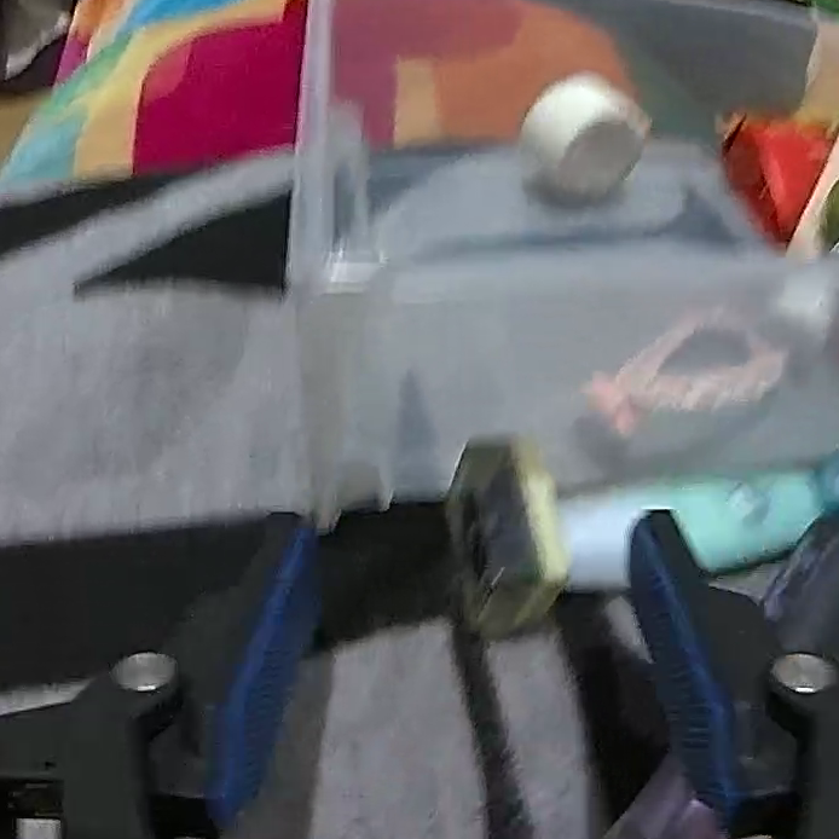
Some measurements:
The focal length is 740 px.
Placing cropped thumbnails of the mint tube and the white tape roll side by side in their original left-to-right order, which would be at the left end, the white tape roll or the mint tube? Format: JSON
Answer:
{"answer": "the white tape roll"}
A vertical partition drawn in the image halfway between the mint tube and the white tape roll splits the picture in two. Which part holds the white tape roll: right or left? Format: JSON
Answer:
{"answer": "left"}
